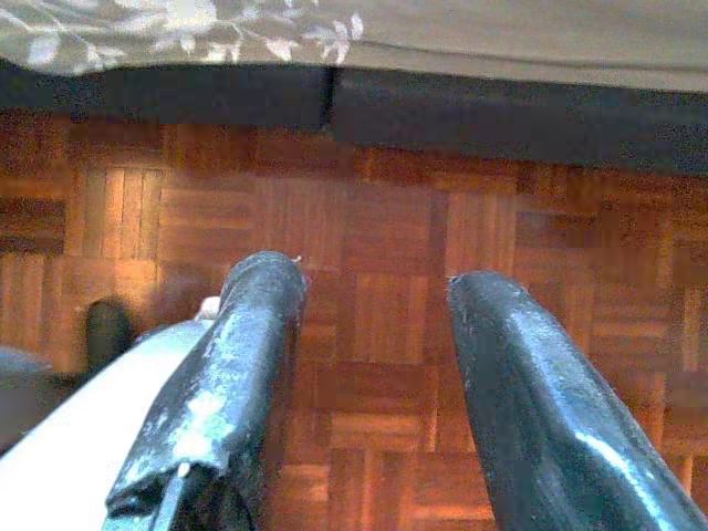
depth to the parquet floor at (376, 253):
705 mm
viewer distance to the point at (379, 505):
732 mm
distance camera to the point at (383, 478):
728 mm
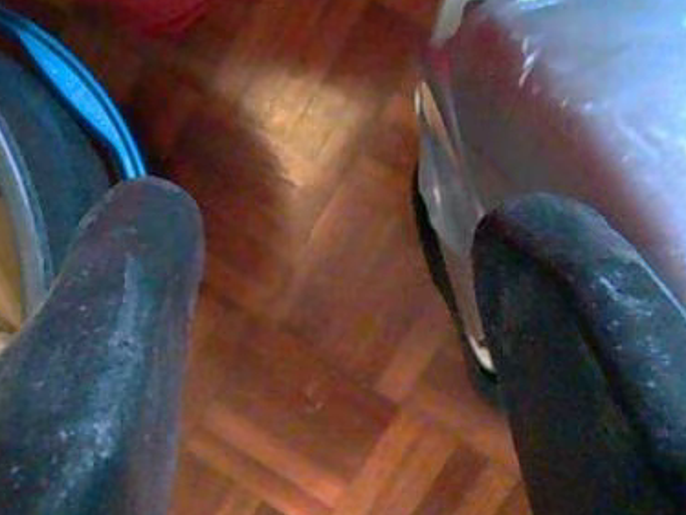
depth to the point at (325, 327):
565 mm
viewer distance to the point at (43, 363):
61 mm
distance camera to the point at (213, 349):
575 mm
